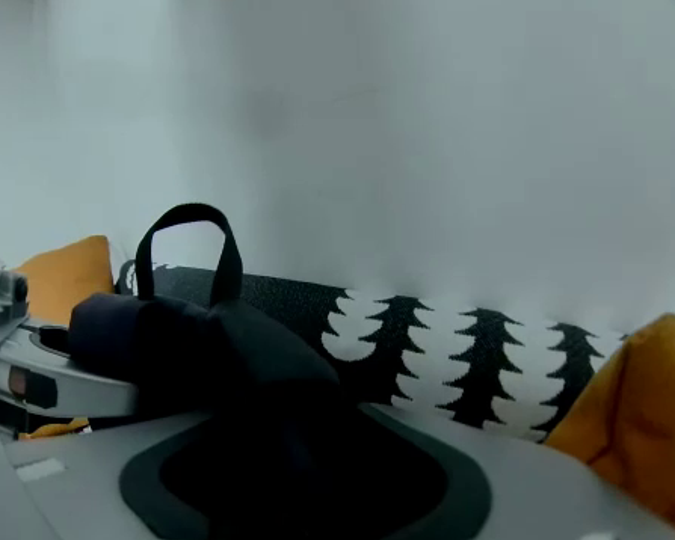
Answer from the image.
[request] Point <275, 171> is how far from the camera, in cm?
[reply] 24.8 centimeters or so.
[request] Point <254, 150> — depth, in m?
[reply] The camera is 0.251 meters from point <254, 150>.
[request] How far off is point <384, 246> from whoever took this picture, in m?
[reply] About 0.229 meters.
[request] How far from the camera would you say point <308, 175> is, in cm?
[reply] Roughly 23.7 centimeters.
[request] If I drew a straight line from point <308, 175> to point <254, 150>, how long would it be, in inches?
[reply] That's roughly 3.2 inches.
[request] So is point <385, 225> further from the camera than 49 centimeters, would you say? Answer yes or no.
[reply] no
